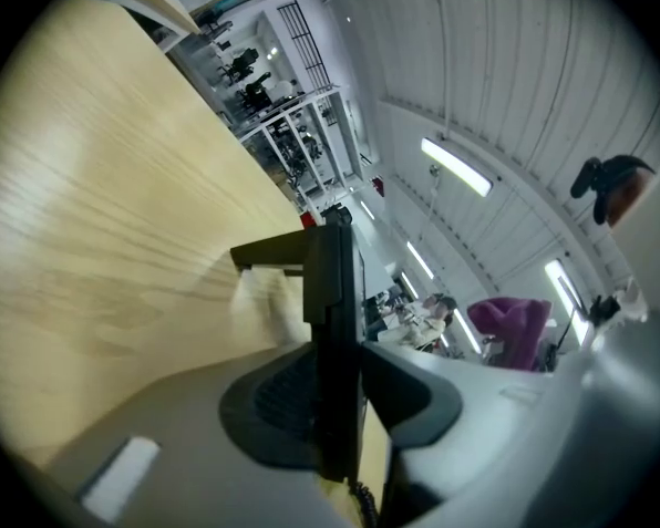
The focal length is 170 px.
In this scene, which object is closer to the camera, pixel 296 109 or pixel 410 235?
pixel 296 109

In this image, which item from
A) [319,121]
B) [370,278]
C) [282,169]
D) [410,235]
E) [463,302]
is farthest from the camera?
[410,235]

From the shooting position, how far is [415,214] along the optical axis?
3.770 meters

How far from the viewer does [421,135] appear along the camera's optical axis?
84.57 inches

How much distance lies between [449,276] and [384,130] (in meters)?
3.748

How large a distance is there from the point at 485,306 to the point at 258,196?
37.0 centimetres

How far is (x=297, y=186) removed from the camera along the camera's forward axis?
277.5 centimetres

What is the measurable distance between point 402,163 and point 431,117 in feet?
5.184

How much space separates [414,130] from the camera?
2.193 m

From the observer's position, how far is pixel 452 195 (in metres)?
2.323

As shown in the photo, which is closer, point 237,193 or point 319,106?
point 237,193

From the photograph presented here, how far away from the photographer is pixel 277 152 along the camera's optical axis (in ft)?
6.963

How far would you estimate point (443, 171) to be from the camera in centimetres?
219.8

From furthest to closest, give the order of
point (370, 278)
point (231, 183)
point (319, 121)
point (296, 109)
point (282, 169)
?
1. point (282, 169)
2. point (319, 121)
3. point (296, 109)
4. point (370, 278)
5. point (231, 183)

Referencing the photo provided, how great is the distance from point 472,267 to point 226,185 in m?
3.557

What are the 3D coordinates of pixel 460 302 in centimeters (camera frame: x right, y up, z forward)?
(340.1, -103.1, 367.8)

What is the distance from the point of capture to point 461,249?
2.660 meters

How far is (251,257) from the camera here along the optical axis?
0.134 metres

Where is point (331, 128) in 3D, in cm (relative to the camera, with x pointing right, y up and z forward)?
(4.6, 553.6, 575.0)

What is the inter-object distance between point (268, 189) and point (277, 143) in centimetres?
258.5

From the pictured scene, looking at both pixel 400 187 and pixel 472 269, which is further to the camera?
pixel 400 187

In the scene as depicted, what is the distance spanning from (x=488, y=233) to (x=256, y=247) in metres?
3.050

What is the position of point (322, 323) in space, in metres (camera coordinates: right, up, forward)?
(-0.005, -0.038, 0.103)
